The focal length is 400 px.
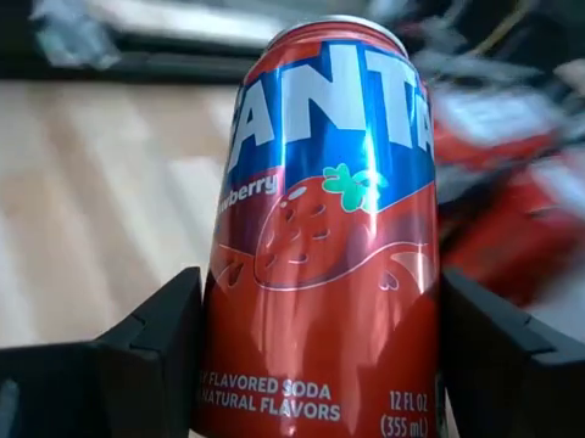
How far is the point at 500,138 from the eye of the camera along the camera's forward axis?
0.863ft

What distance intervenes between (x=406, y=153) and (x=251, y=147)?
3.8 centimetres

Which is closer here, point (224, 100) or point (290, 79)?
point (290, 79)

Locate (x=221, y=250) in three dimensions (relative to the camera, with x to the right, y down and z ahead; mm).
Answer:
(-17, 7, 95)

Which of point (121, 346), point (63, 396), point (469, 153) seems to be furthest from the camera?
point (469, 153)

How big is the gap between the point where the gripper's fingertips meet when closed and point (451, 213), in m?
0.21

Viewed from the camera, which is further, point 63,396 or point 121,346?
point 121,346

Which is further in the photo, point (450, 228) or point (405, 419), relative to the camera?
point (450, 228)

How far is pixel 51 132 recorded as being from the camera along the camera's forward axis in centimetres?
31.2

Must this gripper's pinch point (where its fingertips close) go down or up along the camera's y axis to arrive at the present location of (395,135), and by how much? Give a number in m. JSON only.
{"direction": "up", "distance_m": 0.040}

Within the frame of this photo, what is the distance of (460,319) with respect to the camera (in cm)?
8.5

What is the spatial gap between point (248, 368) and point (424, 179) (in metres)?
0.06

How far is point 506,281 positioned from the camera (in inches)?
10.88

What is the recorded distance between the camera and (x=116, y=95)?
0.38m

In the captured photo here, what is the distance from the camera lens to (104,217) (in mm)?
284

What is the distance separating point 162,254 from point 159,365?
233 mm

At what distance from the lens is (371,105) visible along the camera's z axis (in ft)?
0.32

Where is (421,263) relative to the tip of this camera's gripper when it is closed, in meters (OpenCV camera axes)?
(0.021, -0.009, -0.019)

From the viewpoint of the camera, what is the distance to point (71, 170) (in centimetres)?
29.7

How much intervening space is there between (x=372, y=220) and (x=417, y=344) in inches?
1.09

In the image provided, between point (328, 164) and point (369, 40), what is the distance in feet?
0.14

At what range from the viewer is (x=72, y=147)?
312 millimetres

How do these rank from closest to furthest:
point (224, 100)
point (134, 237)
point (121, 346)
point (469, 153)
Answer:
point (121, 346)
point (469, 153)
point (134, 237)
point (224, 100)

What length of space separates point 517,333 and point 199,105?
0.41m

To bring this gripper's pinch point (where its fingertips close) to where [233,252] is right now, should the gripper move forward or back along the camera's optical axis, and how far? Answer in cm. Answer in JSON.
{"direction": "back", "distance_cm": 1.9}

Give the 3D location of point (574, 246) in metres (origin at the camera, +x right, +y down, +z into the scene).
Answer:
(0.179, 0.017, 0.252)

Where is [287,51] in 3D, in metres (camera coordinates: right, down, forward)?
(-0.002, -0.046, 0.108)
